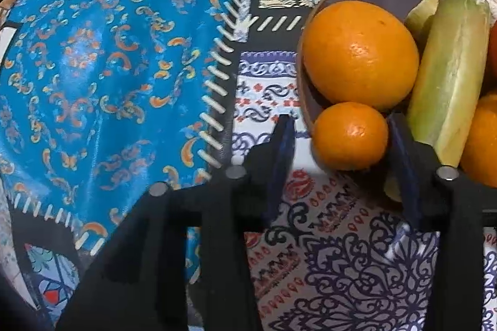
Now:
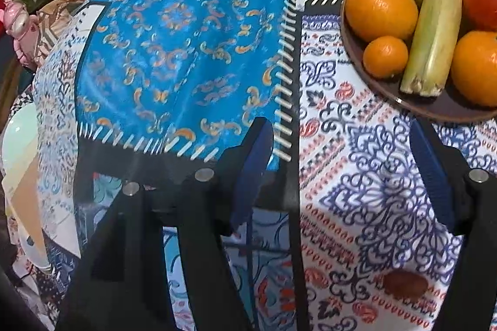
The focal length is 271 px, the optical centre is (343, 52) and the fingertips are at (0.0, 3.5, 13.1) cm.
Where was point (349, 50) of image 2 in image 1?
[306, 114]
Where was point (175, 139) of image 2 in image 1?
[84, 234]
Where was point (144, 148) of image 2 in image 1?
[65, 222]
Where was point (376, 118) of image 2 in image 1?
[345, 224]
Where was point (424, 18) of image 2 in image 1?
[431, 74]
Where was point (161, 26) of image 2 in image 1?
[63, 63]
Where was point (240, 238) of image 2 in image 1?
out of view
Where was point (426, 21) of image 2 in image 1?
[434, 81]
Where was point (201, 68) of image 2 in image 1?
[101, 136]
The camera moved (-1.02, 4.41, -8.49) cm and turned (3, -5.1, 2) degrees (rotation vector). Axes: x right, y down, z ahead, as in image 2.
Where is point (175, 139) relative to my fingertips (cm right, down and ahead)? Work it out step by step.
In image 1: (84, 234)
Lens distortion: too large to triangulate
Depth ≈ 15.6 cm
Right of the camera ≈ -11.8 cm
Down from the camera ≈ 6.1 cm
From the fingertips = (right, down, depth) - fingertips = (-11.8, 6.1, 15.6) - (0.0, 3.5, 13.1) = (-11.8, 2.6, 2.5) cm
Would closing now pinch that exact spot? no
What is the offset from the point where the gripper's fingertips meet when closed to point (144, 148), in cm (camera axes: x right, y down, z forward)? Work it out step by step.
In image 1: (65, 222)
Lens distortion: too large to triangulate
Depth ≈ 16.6 cm
Right of the camera ≈ -16.2 cm
Down from the camera ≈ 7.8 cm
From the fingertips = (right, down, depth) - fingertips = (-16.2, 7.8, 16.6) - (0.0, 3.5, 13.1) = (-16.2, 4.3, 3.5) cm
Would closing now pinch that exact spot? no
